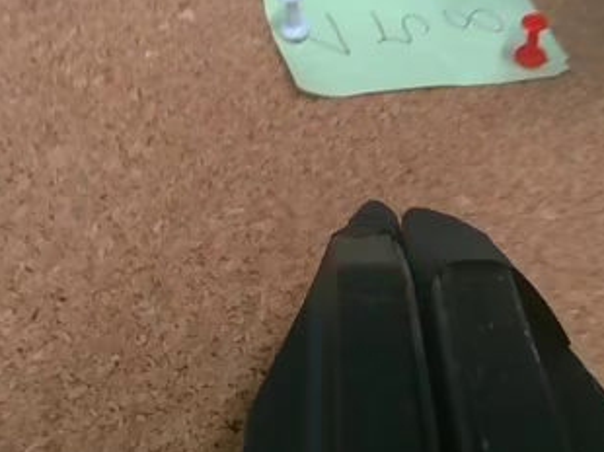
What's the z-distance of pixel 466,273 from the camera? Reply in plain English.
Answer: Looking through the camera, pixel 466,273 is about 76 millimeters away.
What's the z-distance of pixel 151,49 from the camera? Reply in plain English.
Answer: Looking through the camera, pixel 151,49 is about 184 millimeters away.
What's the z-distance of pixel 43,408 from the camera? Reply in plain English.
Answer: Looking through the camera, pixel 43,408 is about 132 millimeters away.
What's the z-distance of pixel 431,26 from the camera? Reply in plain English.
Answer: Looking through the camera, pixel 431,26 is about 197 millimeters away.
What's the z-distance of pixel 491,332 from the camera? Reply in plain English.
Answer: Looking through the camera, pixel 491,332 is about 69 millimeters away.
